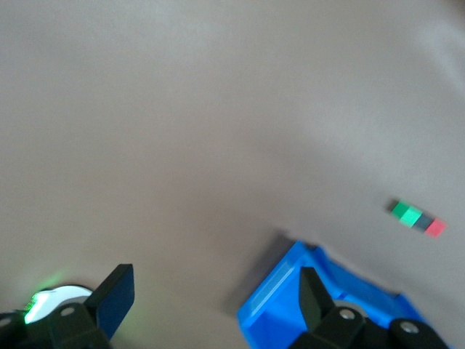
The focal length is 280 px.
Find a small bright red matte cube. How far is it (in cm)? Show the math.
Pixel: (438, 225)
Edges: (429, 236), (442, 221)
Span in the image = √((442 − 429)² + (236 − 221)²) = 20 px
True span ≈ 4.2 cm
Depth = focal length × true span ÷ span in the image = 280 × 4.2 ÷ 20 = 58.8 cm
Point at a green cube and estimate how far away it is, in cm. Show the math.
Pixel: (407, 214)
Edges: (401, 222), (410, 206)
Span in the image = √((410 − 401)² + (222 − 206)²) = 18 px
True span ≈ 3.9 cm
Depth = focal length × true span ÷ span in the image = 280 × 3.9 ÷ 18 = 60.7 cm
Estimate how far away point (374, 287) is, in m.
0.652
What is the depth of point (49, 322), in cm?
10.0
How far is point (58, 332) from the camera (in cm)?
9.2
